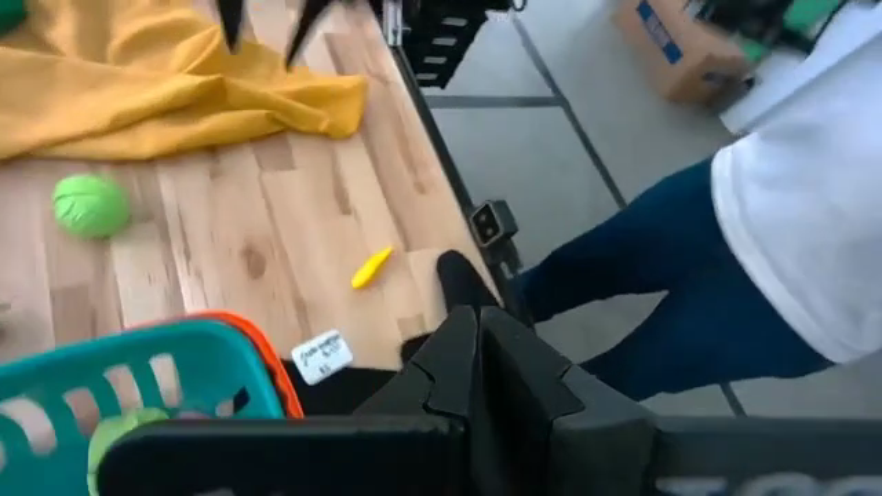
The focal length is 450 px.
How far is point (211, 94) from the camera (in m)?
0.462
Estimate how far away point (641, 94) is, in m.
2.810
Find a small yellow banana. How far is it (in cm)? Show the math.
Position in the image: (363, 277)
Edge pixels: (353, 286), (392, 247)
Apparent span = √((392 - 353)² + (286 - 247)²) = 55 px
Real span ≈ 6.1 cm
Depth = focal length × real span / apparent span = 450 × 6.1 / 55 = 49.9 cm
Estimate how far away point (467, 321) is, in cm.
9.5
